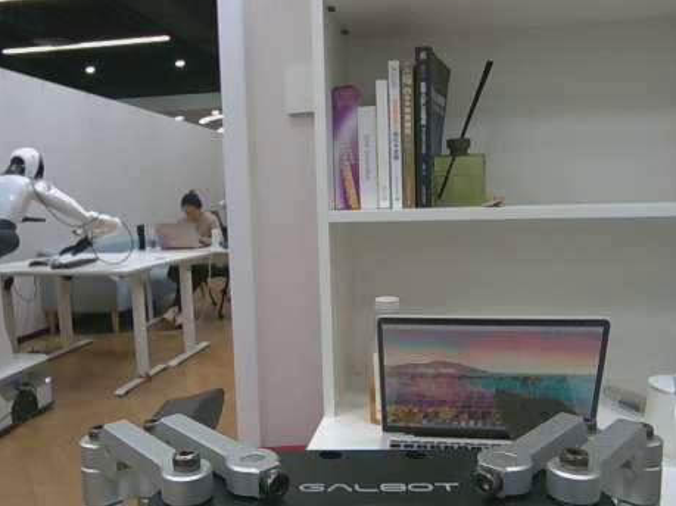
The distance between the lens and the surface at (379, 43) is 111.9 centimeters.
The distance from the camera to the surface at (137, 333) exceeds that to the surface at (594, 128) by 242.1 centimeters.
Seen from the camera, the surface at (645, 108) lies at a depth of 105.7 centimeters.
